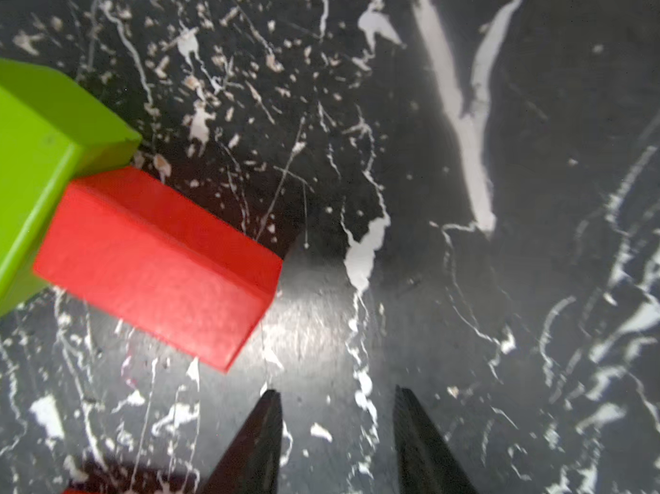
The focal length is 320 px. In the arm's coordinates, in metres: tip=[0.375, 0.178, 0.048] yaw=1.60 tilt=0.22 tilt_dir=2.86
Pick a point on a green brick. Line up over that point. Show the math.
Green brick: at (17, 132)
Where the gripper would land: (337, 338)
Offset right in the image ≈ -0.075 m
Offset up in the image ≈ 0.073 m
Image right, in the arm's axes = (cos(yaw), sin(yaw)) = (cos(1.60), sin(1.60)) = (-0.029, 1.000)
Image up, in the arm's axes = (-sin(yaw), cos(yaw)) = (-1.000, -0.029)
Move = offset right * image right + offset up * image up = -0.075 * (-0.029, 1.000) + 0.073 * (-1.000, -0.029) = (-0.071, -0.077) m
New position = tip + move = (0.375, 0.178) + (-0.071, -0.077) = (0.304, 0.101) m
Distance to move = sqrt((-0.071)^2 + (-0.077)^2) = 0.105 m
Lined up before the move (within 0.02 m)? 0.105 >= 0.02, so no
